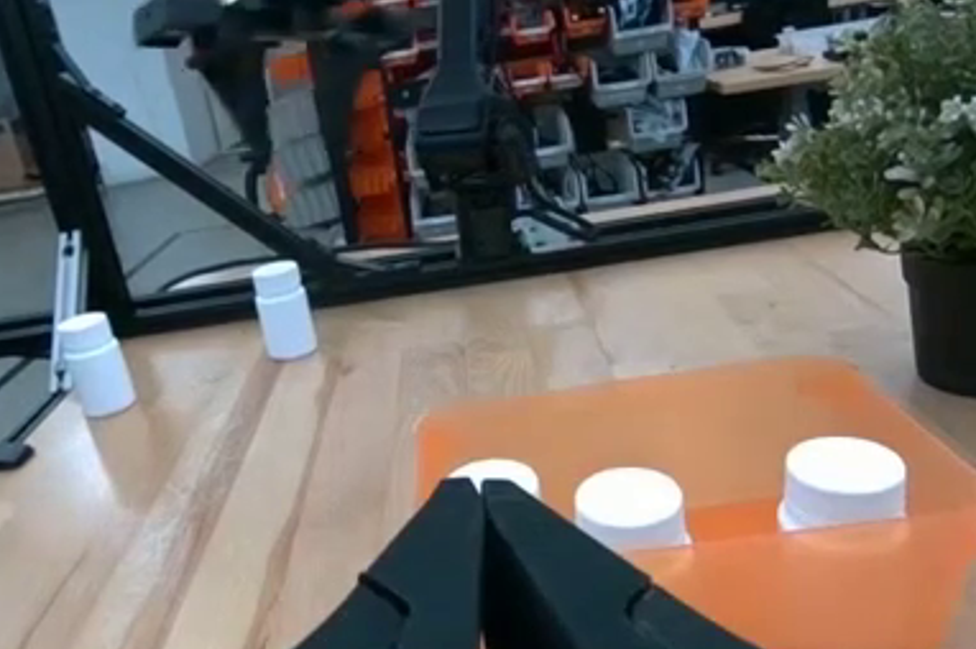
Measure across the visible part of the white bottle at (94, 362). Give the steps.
True size ≈ 7.5 cm
Edges: (79, 315), (111, 412)
Size in pixels = √((111 − 79)² + (412 − 315)²) = 102 px
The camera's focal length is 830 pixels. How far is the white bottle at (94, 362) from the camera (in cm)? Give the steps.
Distance from the camera = focal length × true size / size in pixels = 830 × 7.5 / 102 = 61.0 cm
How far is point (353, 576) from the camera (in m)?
0.381
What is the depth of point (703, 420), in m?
0.371
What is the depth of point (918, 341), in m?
0.444
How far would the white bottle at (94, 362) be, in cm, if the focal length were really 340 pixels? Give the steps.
Distance from the camera = focal length × true size / size in pixels = 340 × 7.5 / 102 = 25.0 cm
